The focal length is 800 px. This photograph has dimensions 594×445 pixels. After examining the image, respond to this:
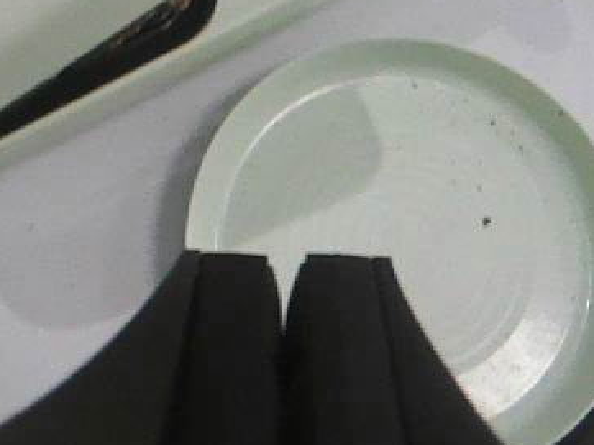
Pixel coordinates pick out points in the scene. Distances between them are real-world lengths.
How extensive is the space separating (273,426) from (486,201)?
284mm

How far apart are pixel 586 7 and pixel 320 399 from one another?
0.353 metres

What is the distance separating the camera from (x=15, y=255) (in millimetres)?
331

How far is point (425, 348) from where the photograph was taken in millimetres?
96

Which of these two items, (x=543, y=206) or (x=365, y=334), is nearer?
(x=365, y=334)

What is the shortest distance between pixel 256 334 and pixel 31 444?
0.030 meters

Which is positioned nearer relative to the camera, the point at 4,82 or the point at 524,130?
the point at 4,82

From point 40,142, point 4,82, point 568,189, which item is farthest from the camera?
point 568,189

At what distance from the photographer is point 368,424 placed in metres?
0.082

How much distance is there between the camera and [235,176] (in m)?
0.340

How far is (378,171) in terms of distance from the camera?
34.9 cm

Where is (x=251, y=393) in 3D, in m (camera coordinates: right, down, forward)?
(-0.005, 0.018, 0.086)

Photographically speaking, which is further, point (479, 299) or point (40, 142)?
point (479, 299)

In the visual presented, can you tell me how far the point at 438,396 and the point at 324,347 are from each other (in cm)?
1.4

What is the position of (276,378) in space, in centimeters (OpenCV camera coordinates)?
(-0.2, 1.7, 8.9)

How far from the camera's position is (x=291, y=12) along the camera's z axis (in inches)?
12.54

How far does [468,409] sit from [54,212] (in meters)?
0.278

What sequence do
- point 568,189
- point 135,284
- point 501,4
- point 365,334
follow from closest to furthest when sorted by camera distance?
point 365,334, point 135,284, point 568,189, point 501,4

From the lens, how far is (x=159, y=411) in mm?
80

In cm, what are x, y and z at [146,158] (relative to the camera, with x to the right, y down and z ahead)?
(-6.5, -2.7, 34.5)

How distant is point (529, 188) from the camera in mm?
355

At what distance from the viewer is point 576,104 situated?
0.373m
